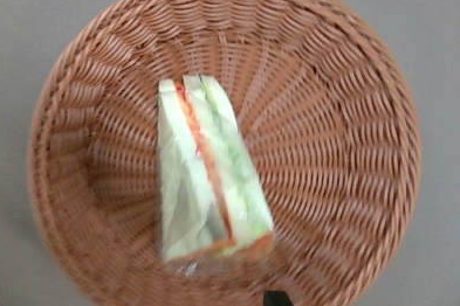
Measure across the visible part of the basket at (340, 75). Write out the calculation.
Actual size ≈ 28.8 cm
Opposite edges: (41, 226), (407, 89)
Size in pixels = √((407 − 41)² + (226 − 89)²) = 391 px
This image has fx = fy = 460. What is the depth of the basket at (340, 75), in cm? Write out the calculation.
Distance from the camera = focal length × actual size ÷ size in pixels = 460 × 28.8 ÷ 391 = 33.9 cm
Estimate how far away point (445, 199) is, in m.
0.387
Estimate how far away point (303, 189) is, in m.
0.380
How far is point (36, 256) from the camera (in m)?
0.408
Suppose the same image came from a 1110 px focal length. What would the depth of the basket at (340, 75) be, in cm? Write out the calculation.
Distance from the camera = focal length × actual size ÷ size in pixels = 1110 × 28.8 ÷ 391 = 81.8 cm
